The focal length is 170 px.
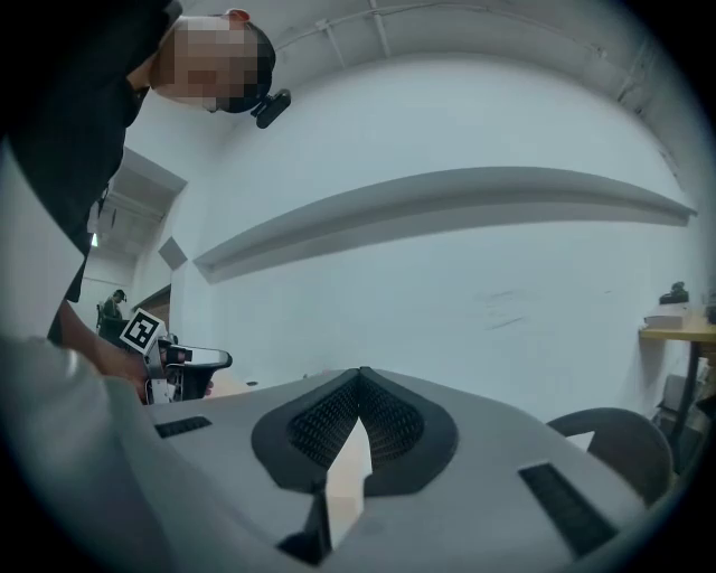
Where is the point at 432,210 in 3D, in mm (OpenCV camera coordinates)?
(294, -301, 623)

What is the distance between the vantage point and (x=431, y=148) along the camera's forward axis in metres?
0.497

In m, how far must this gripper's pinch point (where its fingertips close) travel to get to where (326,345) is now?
0.603

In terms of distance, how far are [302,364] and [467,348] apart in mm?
653

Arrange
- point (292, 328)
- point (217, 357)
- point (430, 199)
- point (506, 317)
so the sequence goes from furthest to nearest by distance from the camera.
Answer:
point (292, 328), point (430, 199), point (506, 317), point (217, 357)

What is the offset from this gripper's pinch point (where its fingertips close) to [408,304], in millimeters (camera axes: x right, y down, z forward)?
(185, 16, 488)

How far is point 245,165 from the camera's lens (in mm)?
869

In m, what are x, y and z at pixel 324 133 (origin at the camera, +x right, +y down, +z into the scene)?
(-0.173, -0.764, 0.678)

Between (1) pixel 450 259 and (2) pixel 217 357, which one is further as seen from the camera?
(1) pixel 450 259

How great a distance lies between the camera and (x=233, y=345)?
2.763 ft

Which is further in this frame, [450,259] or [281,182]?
[281,182]

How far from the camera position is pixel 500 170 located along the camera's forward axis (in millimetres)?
431

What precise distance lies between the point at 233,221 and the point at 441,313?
109.2 centimetres

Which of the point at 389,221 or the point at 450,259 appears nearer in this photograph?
the point at 450,259

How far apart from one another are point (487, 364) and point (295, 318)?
779 millimetres

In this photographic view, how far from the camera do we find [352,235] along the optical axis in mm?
710

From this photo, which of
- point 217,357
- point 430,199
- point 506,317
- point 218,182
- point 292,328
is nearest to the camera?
point 217,357

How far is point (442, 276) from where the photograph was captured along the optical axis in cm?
57.5

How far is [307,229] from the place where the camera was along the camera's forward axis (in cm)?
78.7

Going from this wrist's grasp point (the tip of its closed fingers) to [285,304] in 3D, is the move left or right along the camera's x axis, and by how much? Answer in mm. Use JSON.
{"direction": "left", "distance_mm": 337}

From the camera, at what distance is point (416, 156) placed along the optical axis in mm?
508

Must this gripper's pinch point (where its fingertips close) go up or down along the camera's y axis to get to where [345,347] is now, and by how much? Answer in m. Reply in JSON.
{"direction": "down", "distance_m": 0.188}

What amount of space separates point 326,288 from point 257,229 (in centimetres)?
44.2

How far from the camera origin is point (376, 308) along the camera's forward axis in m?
0.629

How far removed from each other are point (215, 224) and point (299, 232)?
0.613 m

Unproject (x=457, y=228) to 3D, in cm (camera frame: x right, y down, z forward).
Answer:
(37.5, -21.8, 58.4)

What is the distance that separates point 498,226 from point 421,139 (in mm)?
452
